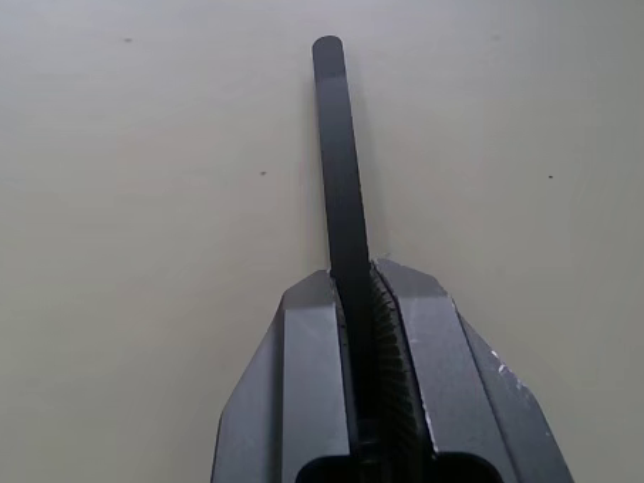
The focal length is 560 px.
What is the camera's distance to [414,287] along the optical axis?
0.266ft

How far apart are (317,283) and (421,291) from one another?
0.016m

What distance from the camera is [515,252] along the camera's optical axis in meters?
0.111

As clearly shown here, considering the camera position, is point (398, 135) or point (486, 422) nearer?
point (486, 422)

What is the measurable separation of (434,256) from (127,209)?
6.3 cm

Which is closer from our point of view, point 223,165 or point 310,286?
point 310,286

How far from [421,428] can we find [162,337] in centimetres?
5.5

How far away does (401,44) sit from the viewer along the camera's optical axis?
0.139 meters

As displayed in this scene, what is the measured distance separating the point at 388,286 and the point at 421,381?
0.061 feet

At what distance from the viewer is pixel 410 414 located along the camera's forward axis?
66mm

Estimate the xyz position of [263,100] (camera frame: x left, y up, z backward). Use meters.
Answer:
(0.014, 0.033, -0.129)

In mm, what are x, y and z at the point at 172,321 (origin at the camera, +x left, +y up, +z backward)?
(27, -15, -102)

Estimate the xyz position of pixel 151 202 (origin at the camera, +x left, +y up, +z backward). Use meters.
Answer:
(0.036, 0.008, -0.115)

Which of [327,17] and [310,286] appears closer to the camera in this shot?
[310,286]

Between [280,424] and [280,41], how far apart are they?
10.4cm

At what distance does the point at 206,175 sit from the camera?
11.8cm

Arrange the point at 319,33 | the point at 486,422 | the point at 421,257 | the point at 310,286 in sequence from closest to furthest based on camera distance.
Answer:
the point at 486,422 → the point at 310,286 → the point at 421,257 → the point at 319,33

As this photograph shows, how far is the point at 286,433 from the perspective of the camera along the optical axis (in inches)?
2.44

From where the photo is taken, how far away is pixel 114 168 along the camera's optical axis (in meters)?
0.119

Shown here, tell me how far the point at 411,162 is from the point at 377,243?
2.1 cm

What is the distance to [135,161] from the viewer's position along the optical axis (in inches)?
4.73

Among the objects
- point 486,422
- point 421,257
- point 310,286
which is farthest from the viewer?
point 421,257

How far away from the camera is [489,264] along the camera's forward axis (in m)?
0.110
